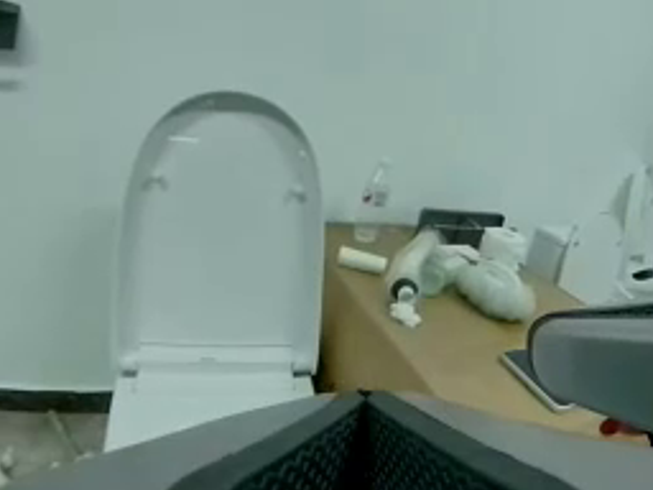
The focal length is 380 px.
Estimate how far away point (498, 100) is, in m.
1.167
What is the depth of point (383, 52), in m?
0.970
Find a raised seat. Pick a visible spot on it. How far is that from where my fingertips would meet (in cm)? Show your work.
Where the fingertips would meet: at (390, 377), depth: about 11.0 cm
Raised seat: at (220, 230), depth: about 67.7 cm
Ahead = object depth - fingertip depth = 67.7 - 11.0 = 56.7 cm
Right of the fingertips: about -27.0 cm
Down from the fingertips: about 0.2 cm
Distance = sqrt(ahead^2 + right^2 + down^2) = sqrt(56.7^2 + (-27.0)^2 + 0.2^2) = 62.8 cm
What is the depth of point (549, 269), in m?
1.131
